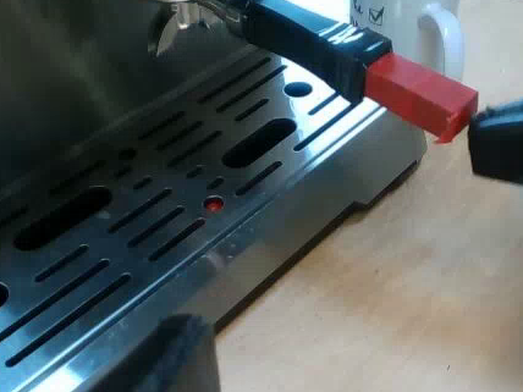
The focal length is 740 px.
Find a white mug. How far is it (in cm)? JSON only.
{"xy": [401, 5], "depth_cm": 51.1}
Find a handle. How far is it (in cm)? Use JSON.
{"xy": [436, 20], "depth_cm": 50.2}
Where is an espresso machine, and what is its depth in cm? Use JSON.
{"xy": [149, 161], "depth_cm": 42.3}
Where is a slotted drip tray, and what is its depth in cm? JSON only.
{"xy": [76, 247], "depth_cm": 37.2}
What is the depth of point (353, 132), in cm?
44.6
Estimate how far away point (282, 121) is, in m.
0.46
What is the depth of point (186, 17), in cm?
37.7
